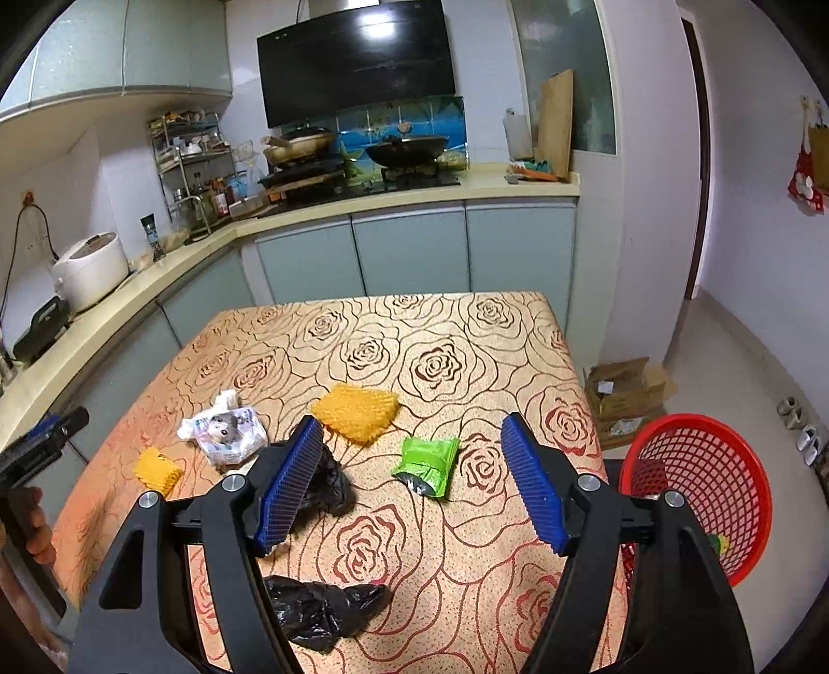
**how wide would u say the green wrapper located at 427,464 is
Use cm.**
4.3 centimetres.

**What's the camera's distance to the green wrapper located at 427,464? Use cm.**
24.0 centimetres.

